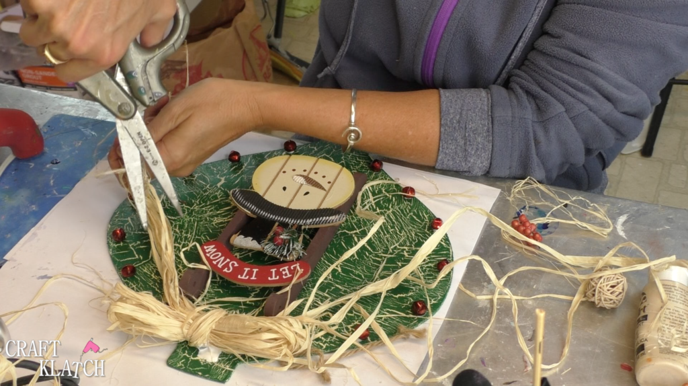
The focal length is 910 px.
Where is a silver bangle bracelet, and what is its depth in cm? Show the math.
Location: (352, 126)
Edges: (347, 152), (354, 89)
Size in pixels = sqrt((354 - 347)^2 + (152 - 89)^2) = 63 px
Real size: about 6.4 cm
Depth = focal length * real size / size in pixels = 910 * 6.4 / 63 = 92.4 cm
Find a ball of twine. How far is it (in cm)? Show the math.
Location: (606, 290)
Edges: (585, 294), (626, 286)
Size in pixels = sqrt((626 - 585)^2 + (294 - 286)^2) = 42 px
Real size: about 3.5 cm
Depth = focal length * real size / size in pixels = 910 * 3.5 / 42 = 75.8 cm
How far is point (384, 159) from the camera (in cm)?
95.1
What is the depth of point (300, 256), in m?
0.803
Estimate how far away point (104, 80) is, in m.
0.770
